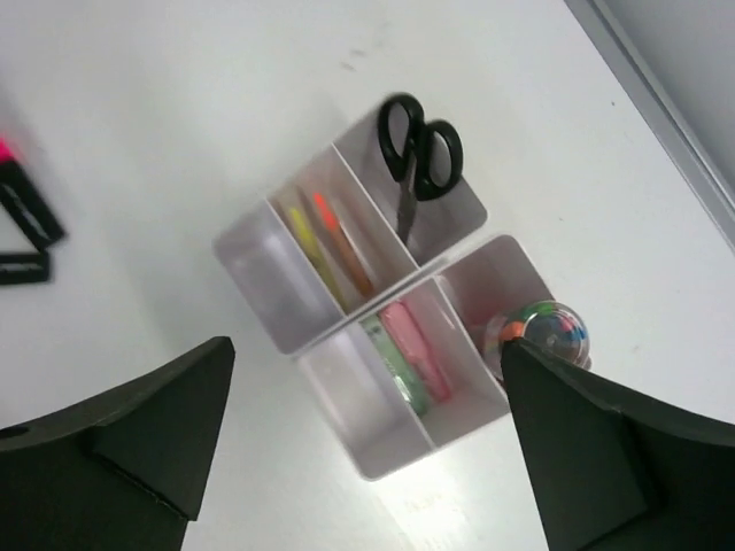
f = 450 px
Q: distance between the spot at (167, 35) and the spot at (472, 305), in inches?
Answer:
13.5
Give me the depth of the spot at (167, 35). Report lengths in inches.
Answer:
15.1
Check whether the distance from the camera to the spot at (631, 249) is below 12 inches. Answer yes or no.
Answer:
No.
